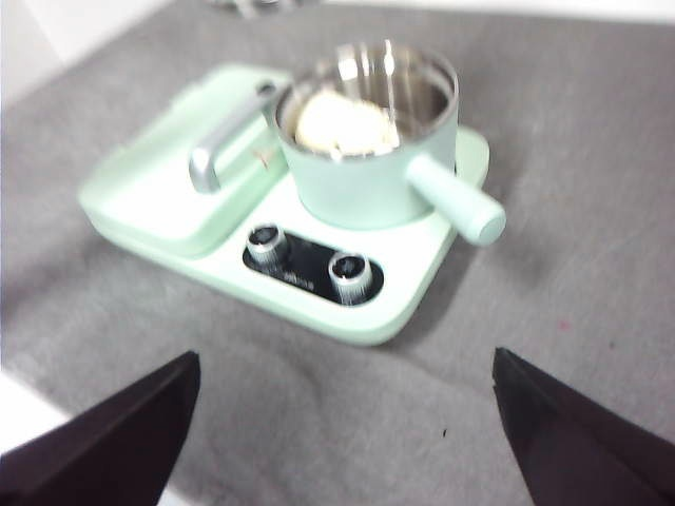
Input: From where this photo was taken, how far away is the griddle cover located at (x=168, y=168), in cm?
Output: ~46.7 cm
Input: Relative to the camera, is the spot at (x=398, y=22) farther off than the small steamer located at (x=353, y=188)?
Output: Yes
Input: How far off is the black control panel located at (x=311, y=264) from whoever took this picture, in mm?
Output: ~400 mm
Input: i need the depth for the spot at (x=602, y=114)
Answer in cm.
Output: ~55.5 cm
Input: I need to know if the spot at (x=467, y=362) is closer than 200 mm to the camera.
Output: No
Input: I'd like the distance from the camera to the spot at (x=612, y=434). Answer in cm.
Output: ~8.0 cm
